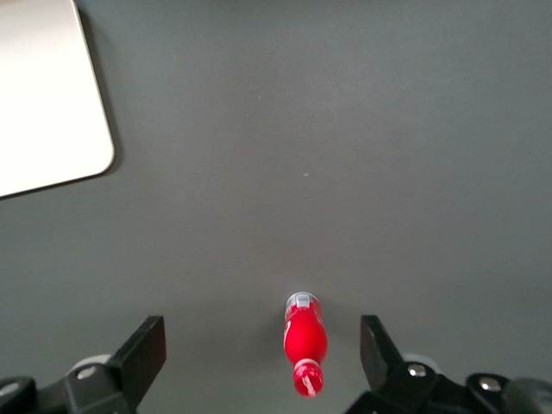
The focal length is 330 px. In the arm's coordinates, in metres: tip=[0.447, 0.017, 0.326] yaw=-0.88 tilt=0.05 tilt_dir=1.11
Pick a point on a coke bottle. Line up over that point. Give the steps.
Coke bottle: pixel (304, 342)
Spot straight below the gripper: (279, 225)
Gap right in the picture ~ 0.028 m
Gap up in the picture ~ -0.113 m
Picture right, in the arm's axes = (cos(yaw), sin(yaw)) = (cos(-0.88), sin(-0.88)) = (0.637, -0.771)
Picture up, in the arm's axes = (-sin(yaw), cos(yaw)) = (0.771, 0.637)
Move = gap right * picture right + gap up * picture up = 0.028 * (0.637, -0.771) + (-0.113) * (0.771, 0.637) = (-0.069, -0.094) m
Target = tip + move = (0.447, 0.017) + (-0.069, -0.094) = (0.378, -0.077) m
Distance to move = sqrt((-0.069)**2 + (-0.094)**2) = 0.117 m
Lined up already (within 0.02 m)? 0.117 >= 0.02, so no
